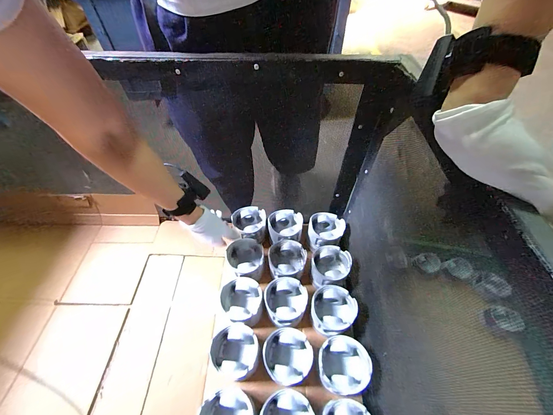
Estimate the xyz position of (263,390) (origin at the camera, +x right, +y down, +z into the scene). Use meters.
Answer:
(-0.026, 0.355, 0.469)

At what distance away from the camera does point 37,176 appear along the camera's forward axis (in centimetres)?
80.7

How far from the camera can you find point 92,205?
693 millimetres

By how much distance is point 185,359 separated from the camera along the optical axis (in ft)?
1.71

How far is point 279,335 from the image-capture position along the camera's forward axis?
0.49 metres

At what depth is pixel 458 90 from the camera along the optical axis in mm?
224

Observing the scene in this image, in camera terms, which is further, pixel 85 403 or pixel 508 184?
pixel 85 403

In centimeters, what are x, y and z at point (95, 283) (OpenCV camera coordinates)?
(-47.1, 19.7, 62.7)

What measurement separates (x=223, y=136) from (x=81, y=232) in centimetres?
50.7

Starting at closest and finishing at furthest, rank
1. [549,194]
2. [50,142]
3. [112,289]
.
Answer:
[549,194]
[112,289]
[50,142]

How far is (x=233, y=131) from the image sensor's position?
631 millimetres

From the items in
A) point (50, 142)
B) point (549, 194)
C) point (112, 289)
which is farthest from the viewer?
point (50, 142)

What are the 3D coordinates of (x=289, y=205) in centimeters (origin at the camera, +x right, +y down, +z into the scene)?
(4.2, -0.7, 78.7)

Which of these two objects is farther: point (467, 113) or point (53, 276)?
point (53, 276)

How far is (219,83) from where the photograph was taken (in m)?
0.49

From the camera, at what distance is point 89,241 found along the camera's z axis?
684 mm

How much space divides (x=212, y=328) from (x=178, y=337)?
7.6 centimetres

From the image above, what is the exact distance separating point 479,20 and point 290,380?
1.814ft

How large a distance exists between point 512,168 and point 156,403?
2.154 feet

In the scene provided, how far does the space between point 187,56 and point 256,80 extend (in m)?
0.15

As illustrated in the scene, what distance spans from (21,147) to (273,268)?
90.7 centimetres

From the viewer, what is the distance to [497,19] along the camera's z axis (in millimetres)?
199

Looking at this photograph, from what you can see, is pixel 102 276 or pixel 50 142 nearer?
pixel 102 276
